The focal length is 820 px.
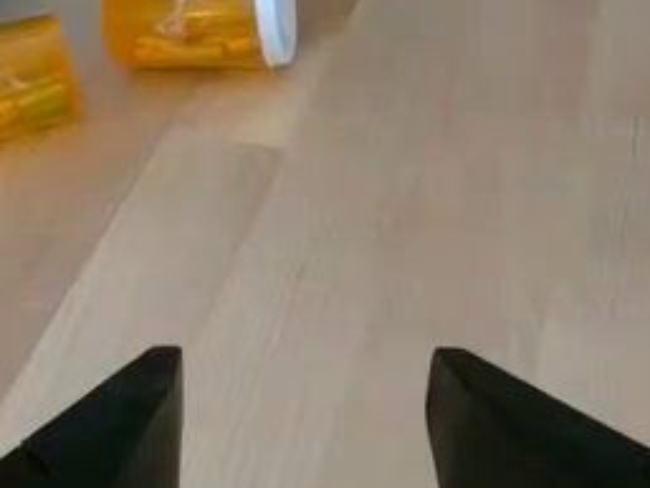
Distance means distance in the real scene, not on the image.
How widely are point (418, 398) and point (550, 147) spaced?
11.1cm

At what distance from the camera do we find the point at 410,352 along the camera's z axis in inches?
9.44

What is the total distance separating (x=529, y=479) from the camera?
0.081 meters

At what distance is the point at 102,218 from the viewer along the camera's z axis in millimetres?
280

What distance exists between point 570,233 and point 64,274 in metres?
0.163

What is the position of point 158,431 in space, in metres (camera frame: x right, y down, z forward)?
(-0.019, 0.021, 0.088)

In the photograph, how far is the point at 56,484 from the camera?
0.219 feet

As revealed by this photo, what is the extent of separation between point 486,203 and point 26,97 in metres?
0.170

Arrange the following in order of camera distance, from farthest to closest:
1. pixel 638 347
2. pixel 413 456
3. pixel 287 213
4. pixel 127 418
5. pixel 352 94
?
pixel 352 94 > pixel 287 213 > pixel 638 347 > pixel 413 456 > pixel 127 418

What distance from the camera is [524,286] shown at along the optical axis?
0.254 meters

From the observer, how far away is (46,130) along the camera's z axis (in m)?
0.313

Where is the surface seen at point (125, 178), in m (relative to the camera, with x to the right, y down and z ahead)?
(-0.074, -0.024, 0.293)

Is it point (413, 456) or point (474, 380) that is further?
point (413, 456)

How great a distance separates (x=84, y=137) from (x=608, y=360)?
0.200 metres

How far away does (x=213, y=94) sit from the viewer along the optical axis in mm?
322

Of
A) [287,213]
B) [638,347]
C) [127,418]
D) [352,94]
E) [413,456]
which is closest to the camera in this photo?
[127,418]

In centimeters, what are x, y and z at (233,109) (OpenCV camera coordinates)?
(-3.6, -5.2, 31.6)

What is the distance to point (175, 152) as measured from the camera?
0.302 metres

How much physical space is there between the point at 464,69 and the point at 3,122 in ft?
0.580

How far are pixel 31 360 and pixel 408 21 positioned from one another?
0.208 metres

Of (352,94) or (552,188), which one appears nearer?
(552,188)

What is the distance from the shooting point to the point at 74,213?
0.282 metres

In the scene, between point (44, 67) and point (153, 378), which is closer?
point (153, 378)
